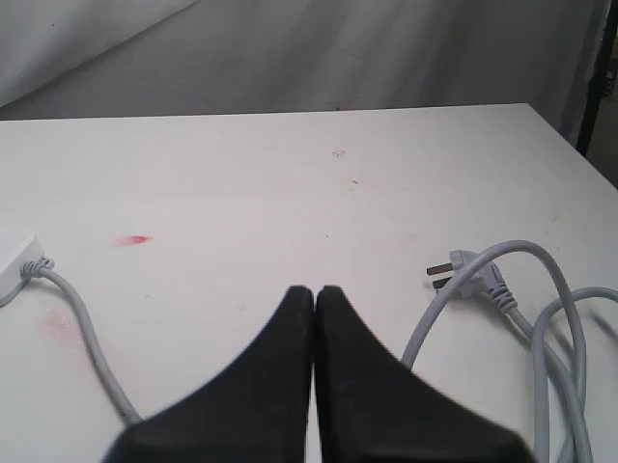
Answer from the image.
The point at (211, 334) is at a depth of 34 cm.
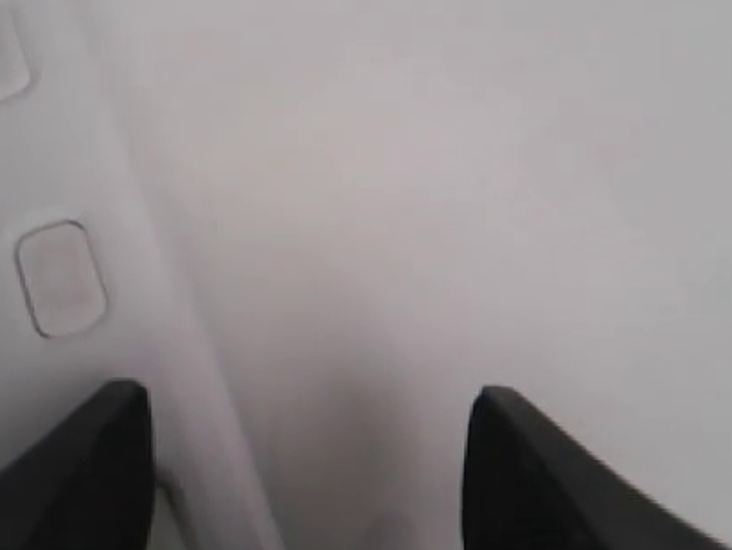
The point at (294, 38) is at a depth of 16 cm.
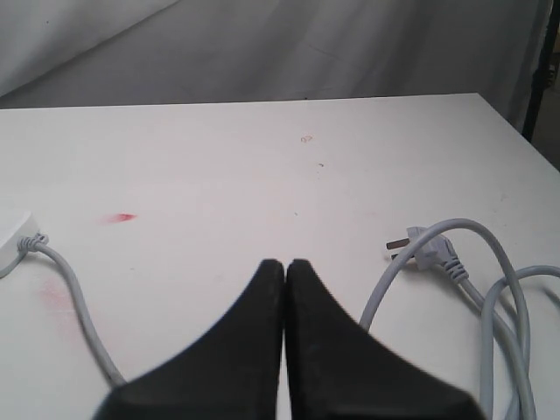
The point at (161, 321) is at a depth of 33 cm.
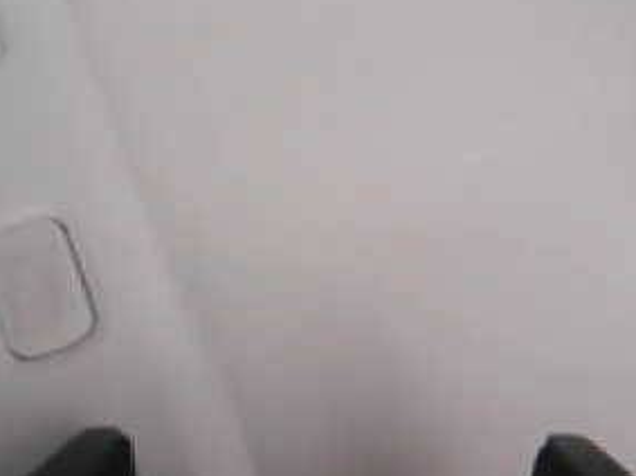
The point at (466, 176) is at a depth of 16 cm.
